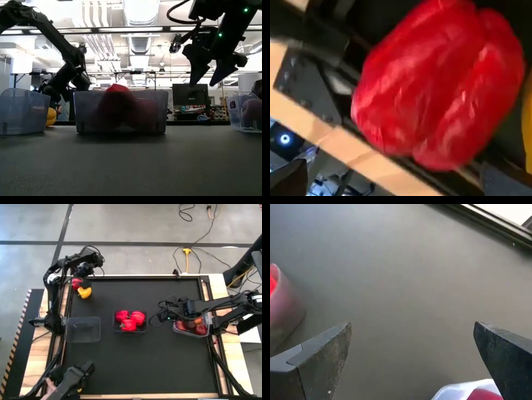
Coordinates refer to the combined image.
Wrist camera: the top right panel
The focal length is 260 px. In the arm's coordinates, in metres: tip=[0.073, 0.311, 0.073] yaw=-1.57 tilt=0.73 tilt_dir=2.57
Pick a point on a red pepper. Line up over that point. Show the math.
Red pepper: pixel (441, 81)
Where the gripper would land: (405, 149)
Gap right in the image ~ 0.005 m
Gap up in the image ~ 0.028 m
Image right, in the arm's axes = (cos(yaw), sin(yaw)) = (cos(-1.57), sin(-1.57)) = (0.001, -1.000)
Image up, in the arm's axes = (-sin(yaw), cos(yaw)) = (1.000, 0.001)
Move = gap right * image right + gap up * image up = 0.005 * (0.001, -1.000) + 0.028 * (1.000, 0.001) = (0.028, -0.005) m
New position = tip + move = (0.073, 0.311) + (0.028, -0.005) = (0.101, 0.306) m
Distance to move = sqrt(0.028**2 + (-0.005)**2) = 0.028 m
Already lined up (within 0.02 m)? 0.028 >= 0.02, so no
